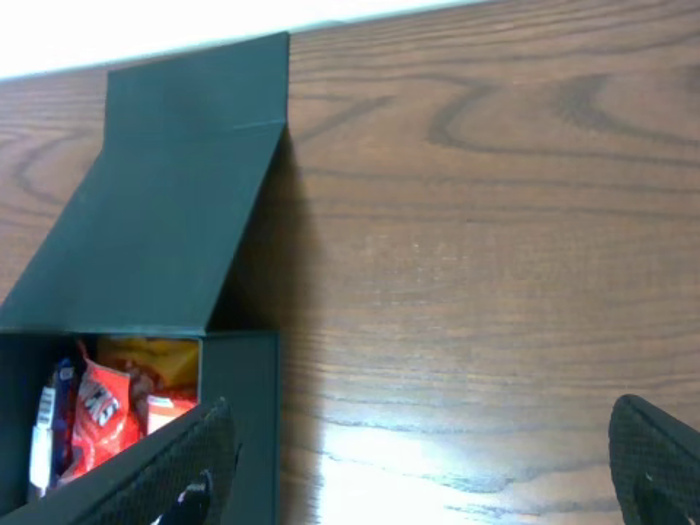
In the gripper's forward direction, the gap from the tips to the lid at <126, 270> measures 0.23 m.
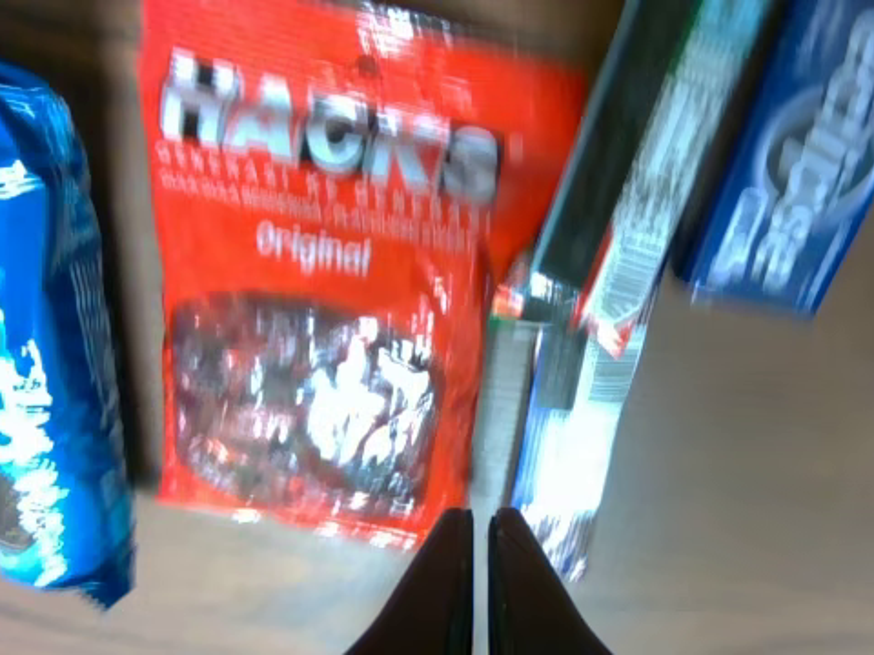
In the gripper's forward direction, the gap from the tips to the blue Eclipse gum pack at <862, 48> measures 0.07 m.
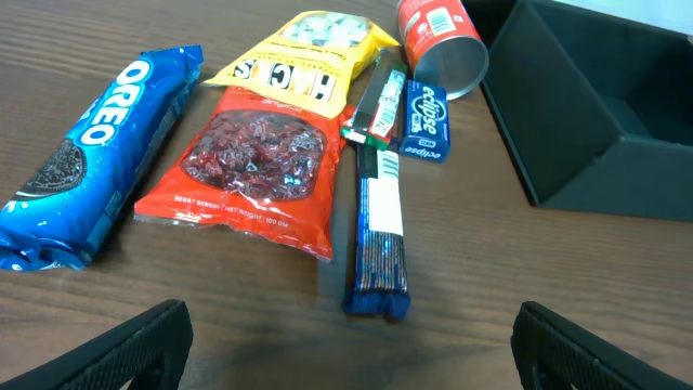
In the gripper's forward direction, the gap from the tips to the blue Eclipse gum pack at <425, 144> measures 0.20 m.
